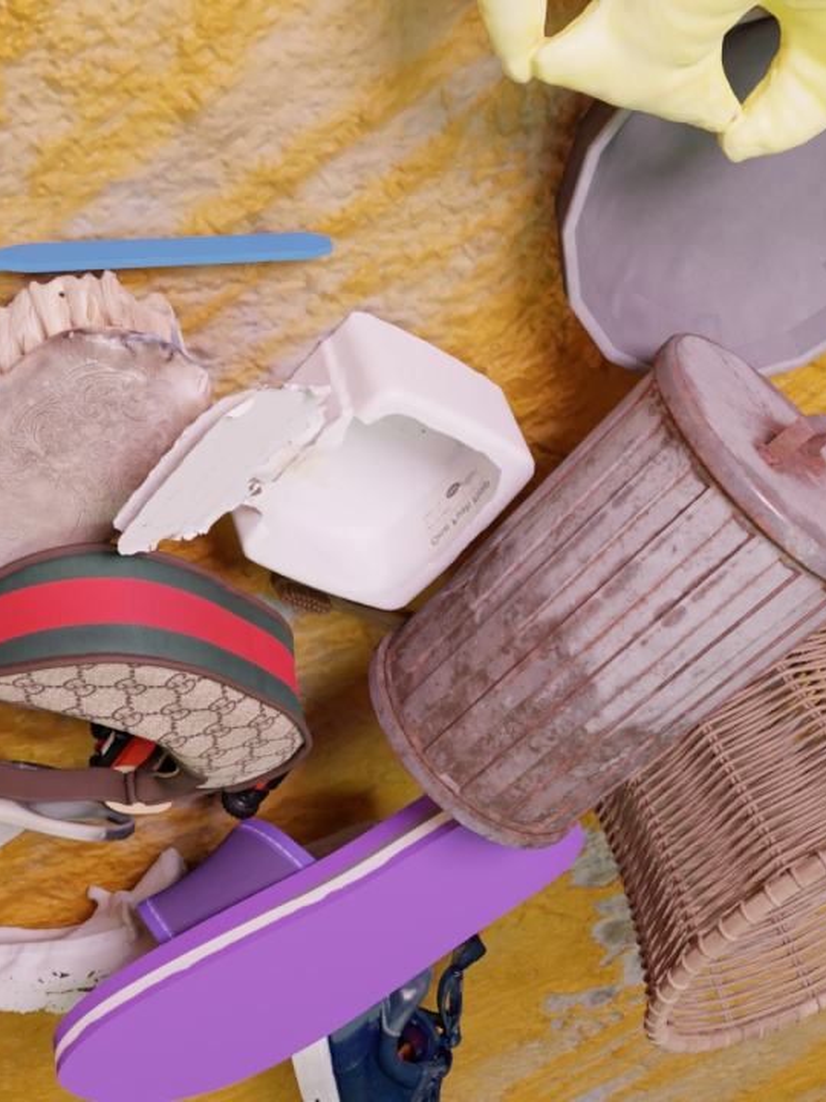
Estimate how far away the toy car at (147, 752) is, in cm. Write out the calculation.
Edges: (89, 726), (285, 777)
Real size ≈ 9.9 cm
Apparent size = √((285 - 89)² + (777 - 726)²) = 203 px
Focal length ≈ 1400 px
Distance from the camera = focal length · real size / apparent size = 1400 · 9.9 / 203 = 68.3 cm
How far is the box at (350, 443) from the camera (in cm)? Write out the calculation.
Edges: (126, 554), (369, 313)
Real size ≈ 13.8 cm
Apparent size = √((369 - 126)² + (554 - 313)²) = 342 px
Distance from the camera = focal length · real size / apparent size = 1400 · 13.8 / 342 = 56.5 cm
